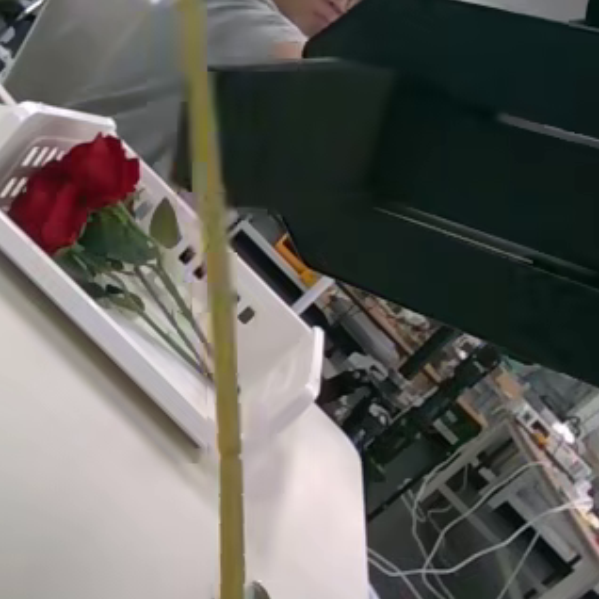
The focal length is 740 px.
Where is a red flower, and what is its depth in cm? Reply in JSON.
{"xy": [53, 206], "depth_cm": 67.0}
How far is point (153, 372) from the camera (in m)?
0.638
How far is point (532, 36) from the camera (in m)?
0.149
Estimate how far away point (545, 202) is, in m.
0.144
